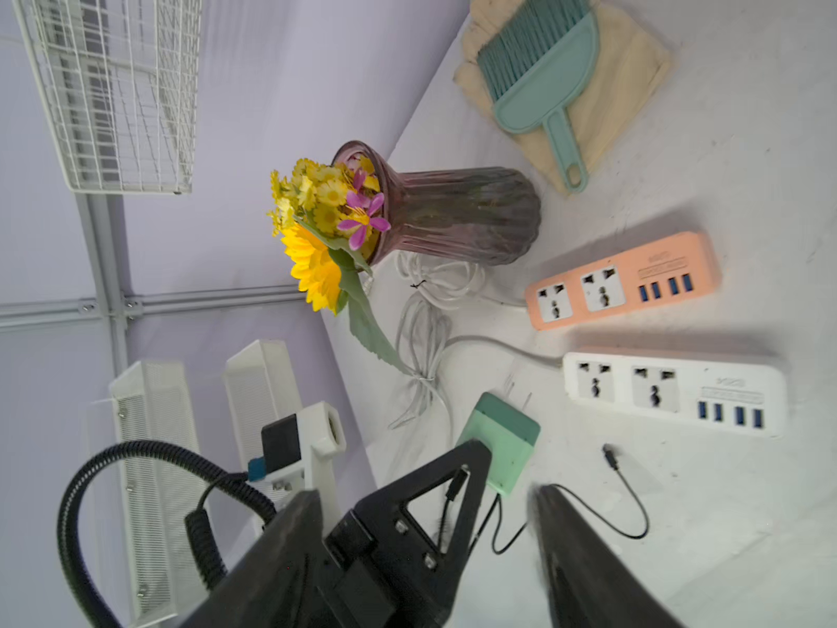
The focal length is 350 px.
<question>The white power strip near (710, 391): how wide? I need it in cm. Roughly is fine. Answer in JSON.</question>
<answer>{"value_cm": 5}</answer>
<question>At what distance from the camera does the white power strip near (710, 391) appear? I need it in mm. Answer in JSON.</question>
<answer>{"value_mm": 270}</answer>
